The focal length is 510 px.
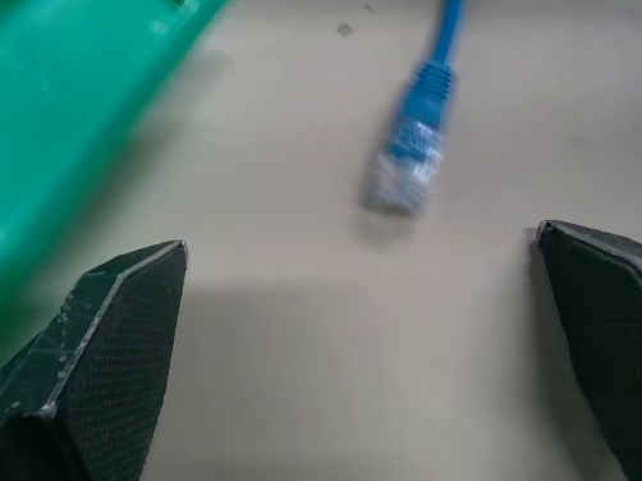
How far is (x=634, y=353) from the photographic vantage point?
70mm

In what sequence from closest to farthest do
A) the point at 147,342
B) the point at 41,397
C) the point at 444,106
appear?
the point at 41,397
the point at 147,342
the point at 444,106

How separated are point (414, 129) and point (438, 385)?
5.1cm

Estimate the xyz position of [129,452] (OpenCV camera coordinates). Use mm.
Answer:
(-27, 30, 71)

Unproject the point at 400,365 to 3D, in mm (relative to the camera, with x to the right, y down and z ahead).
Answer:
(15, 23, 93)

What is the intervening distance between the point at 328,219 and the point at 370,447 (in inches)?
1.77

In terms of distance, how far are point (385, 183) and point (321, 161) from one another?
0.02 meters

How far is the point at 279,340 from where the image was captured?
0.312 feet

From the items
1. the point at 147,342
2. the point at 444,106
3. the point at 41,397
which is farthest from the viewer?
the point at 444,106

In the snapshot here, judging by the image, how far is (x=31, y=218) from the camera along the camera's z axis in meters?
0.08

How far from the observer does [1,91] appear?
3.15 inches

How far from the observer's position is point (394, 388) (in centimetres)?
9.1

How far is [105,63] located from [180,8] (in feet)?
0.07

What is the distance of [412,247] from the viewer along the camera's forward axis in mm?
103

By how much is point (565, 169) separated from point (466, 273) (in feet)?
0.11

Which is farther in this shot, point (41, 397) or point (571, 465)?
point (571, 465)

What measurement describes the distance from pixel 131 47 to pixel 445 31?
2.89 inches

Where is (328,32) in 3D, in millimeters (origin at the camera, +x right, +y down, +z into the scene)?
(2, -54, 129)

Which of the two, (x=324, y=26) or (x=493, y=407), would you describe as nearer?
(x=493, y=407)

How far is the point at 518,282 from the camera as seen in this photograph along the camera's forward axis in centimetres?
9.8

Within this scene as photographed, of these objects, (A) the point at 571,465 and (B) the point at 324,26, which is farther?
(B) the point at 324,26

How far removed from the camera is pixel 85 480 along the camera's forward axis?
0.06 metres

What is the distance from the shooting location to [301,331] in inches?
3.78
